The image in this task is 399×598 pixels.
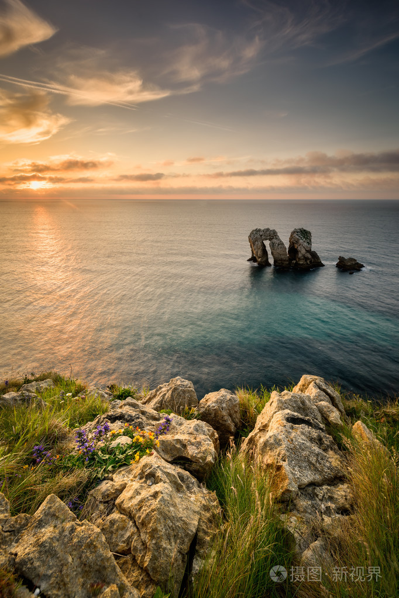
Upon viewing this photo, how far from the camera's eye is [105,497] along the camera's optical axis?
4.68m

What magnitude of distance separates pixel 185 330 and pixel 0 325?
2359cm

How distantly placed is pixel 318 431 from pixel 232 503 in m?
3.75

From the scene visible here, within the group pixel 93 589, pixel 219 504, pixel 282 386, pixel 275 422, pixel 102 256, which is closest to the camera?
pixel 93 589

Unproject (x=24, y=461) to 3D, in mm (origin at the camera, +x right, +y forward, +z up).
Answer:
(-3434, 5410, -3187)

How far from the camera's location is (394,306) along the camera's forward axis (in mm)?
41625

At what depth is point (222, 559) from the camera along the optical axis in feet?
12.5

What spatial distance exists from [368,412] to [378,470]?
1084cm

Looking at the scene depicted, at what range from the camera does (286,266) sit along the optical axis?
220 feet

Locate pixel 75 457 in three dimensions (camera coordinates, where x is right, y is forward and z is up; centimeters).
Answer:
(-243, 540, -311)

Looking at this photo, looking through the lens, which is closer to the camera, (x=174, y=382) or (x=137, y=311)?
(x=174, y=382)

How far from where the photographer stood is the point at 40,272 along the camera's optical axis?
59.4m

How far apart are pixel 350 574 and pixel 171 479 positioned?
2.91m

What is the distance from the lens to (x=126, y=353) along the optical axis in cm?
2981

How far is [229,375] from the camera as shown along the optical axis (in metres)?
25.7

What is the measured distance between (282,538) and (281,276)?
5864 centimetres

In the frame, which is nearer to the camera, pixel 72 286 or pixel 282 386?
pixel 282 386

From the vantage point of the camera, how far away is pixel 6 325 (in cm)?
3503

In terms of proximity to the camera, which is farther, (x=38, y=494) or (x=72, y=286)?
(x=72, y=286)

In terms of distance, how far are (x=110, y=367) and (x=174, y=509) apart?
24.9 meters

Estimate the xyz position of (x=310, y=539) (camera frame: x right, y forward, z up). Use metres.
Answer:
(1.88, 4.67, -4.07)

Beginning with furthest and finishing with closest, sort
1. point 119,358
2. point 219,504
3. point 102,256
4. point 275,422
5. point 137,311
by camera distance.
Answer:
point 102,256 > point 137,311 > point 119,358 > point 275,422 > point 219,504

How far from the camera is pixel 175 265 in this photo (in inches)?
2726
